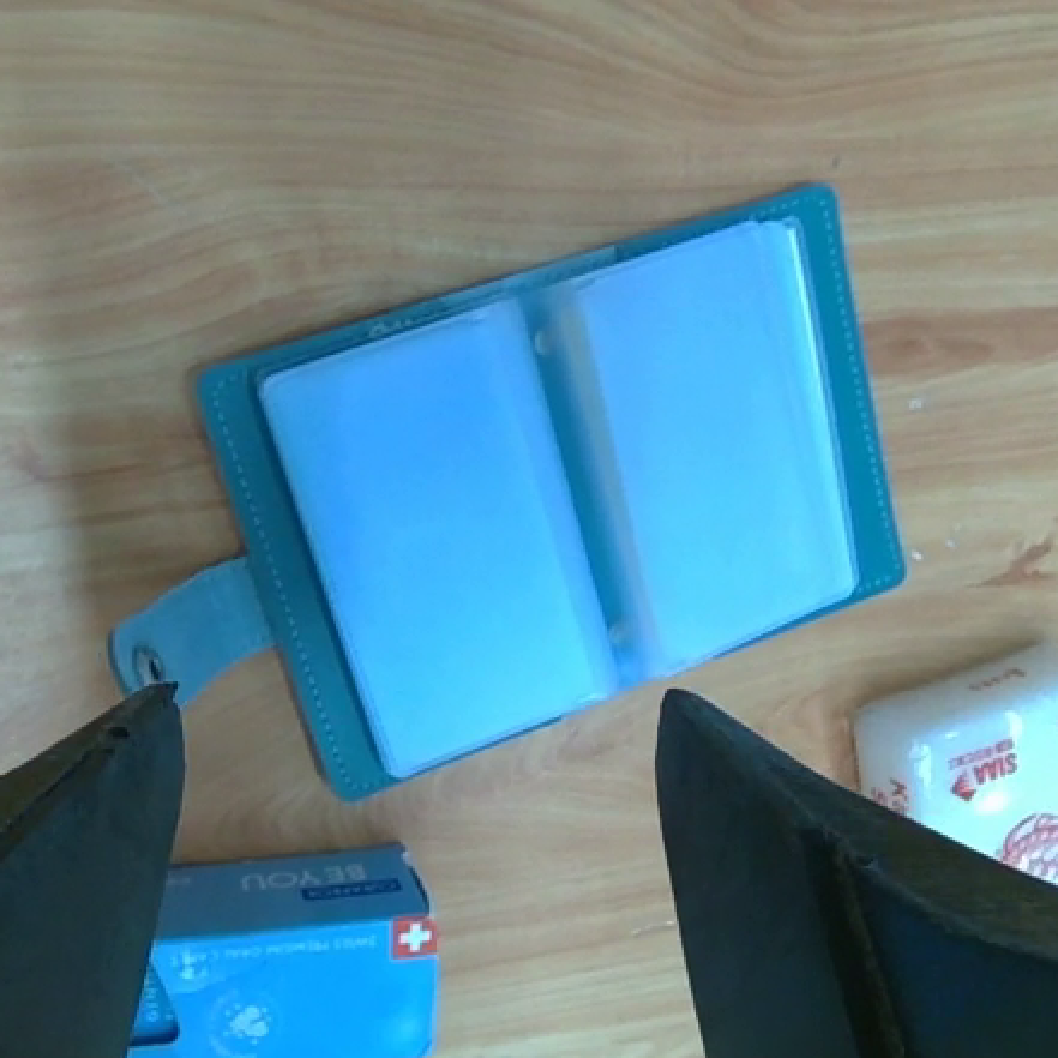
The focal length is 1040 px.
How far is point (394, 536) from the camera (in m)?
0.228
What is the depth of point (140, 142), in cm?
21.2
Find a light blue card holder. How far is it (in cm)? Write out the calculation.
Position in the image: (552, 466)
Opposite edges: (114, 634), (869, 404)
Span in pixels = √((869 − 114)² + (634 − 404)²) = 789 px
True span ≈ 19.0 cm
Distance = focal length × true span ÷ span in pixels = 1040 × 19.0 ÷ 789 = 25.0 cm
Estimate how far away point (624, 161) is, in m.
0.238
